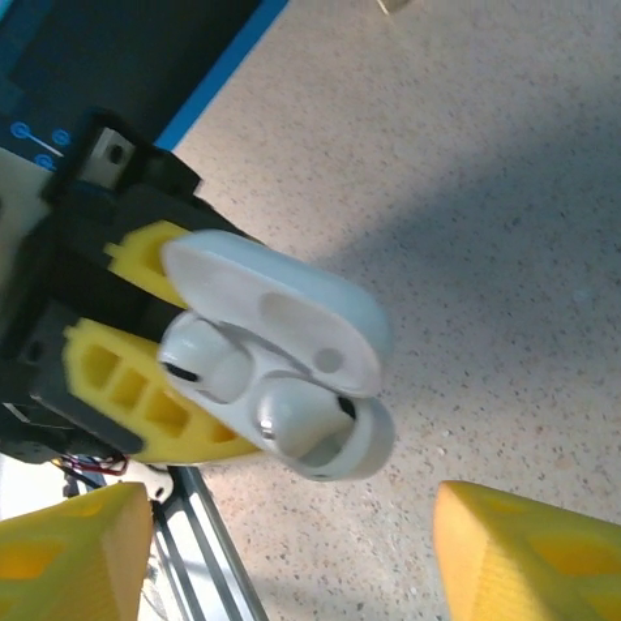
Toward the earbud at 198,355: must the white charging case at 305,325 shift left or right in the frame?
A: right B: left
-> B: left
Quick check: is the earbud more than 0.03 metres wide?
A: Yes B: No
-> B: No
